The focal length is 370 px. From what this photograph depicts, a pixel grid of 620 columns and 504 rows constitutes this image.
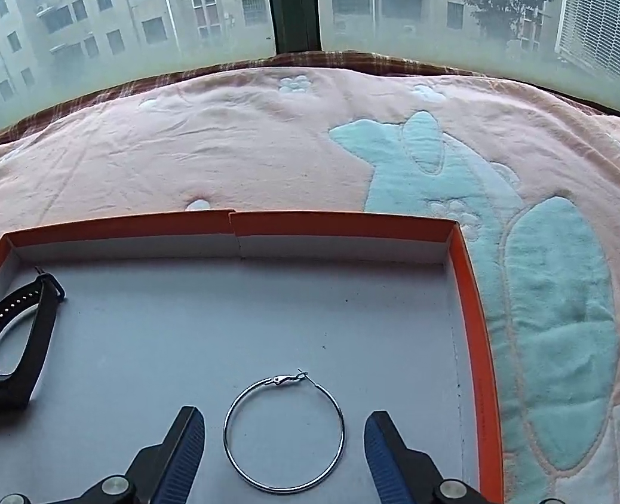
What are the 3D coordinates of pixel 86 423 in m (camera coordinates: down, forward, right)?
(0.076, 0.134, -0.104)

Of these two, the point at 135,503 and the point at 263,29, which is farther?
the point at 263,29

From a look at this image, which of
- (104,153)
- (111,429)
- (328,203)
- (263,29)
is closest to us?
(111,429)

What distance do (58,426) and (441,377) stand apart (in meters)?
0.183

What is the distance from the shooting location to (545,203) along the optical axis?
236 millimetres

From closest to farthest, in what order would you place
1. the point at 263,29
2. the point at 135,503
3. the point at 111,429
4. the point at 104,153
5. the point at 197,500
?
the point at 135,503 → the point at 197,500 → the point at 111,429 → the point at 104,153 → the point at 263,29

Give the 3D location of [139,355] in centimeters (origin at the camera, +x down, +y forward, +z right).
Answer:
(4.8, 16.0, -8.3)

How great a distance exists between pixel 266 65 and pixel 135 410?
41.9 centimetres

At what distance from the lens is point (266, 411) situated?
13.9 centimetres

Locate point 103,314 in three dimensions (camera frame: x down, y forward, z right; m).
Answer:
(0.031, 0.179, -0.114)

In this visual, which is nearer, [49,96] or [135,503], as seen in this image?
[135,503]

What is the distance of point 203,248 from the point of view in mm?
201

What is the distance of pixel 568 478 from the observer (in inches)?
4.22

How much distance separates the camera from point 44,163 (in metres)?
0.342

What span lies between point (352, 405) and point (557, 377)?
0.343 ft

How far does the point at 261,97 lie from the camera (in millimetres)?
364

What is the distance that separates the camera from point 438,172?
0.863 ft

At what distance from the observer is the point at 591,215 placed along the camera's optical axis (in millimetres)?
227

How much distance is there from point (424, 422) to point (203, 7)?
513 mm

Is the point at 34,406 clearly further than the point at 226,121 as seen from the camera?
No

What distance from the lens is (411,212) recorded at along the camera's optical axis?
0.229m

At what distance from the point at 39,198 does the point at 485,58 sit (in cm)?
57.4

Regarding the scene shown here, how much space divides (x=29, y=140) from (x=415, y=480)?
60.2 cm
